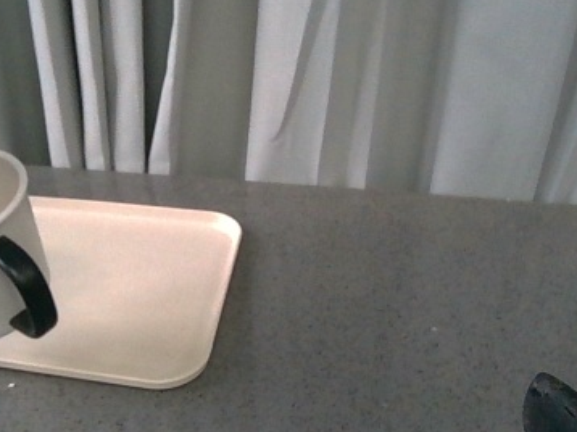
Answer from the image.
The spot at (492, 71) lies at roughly 61 centimeters from the camera.
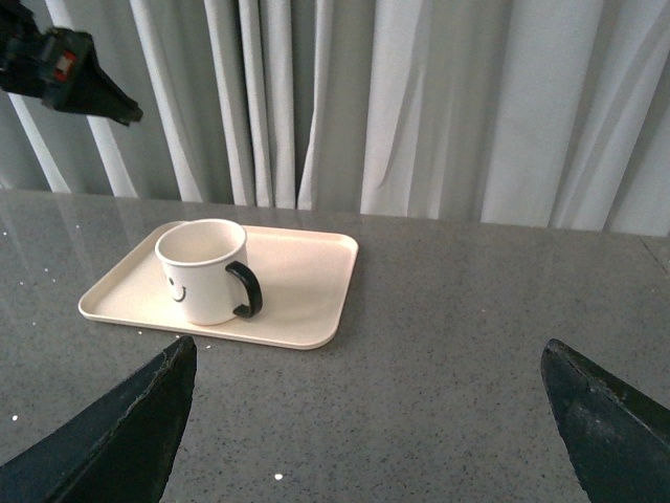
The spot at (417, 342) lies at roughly 44 centimeters from the camera.
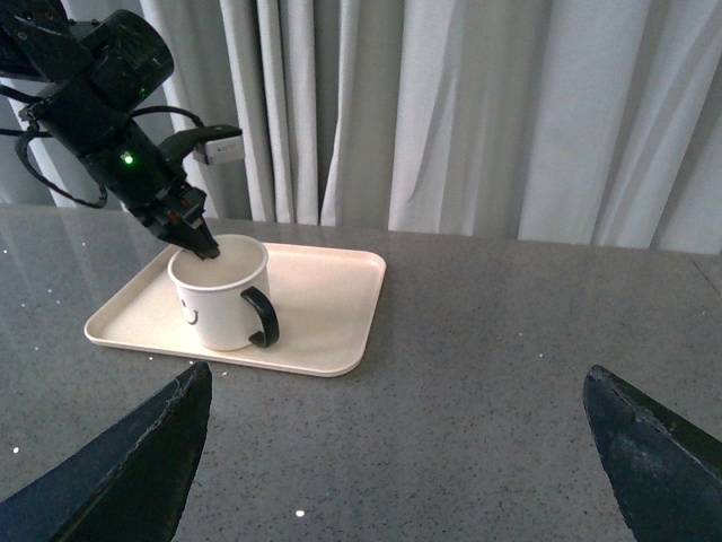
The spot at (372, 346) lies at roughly 47 centimeters from the camera.
